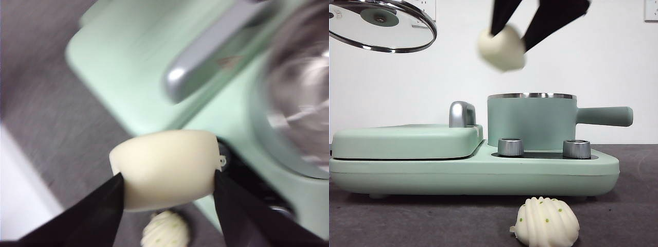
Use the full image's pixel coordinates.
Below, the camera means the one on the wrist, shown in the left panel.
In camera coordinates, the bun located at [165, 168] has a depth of 11 cm.
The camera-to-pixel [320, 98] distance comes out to 19 cm.
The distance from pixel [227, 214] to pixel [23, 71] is 40 cm.
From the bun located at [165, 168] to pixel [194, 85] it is 14 cm.
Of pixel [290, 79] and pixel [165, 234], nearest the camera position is pixel [290, 79].
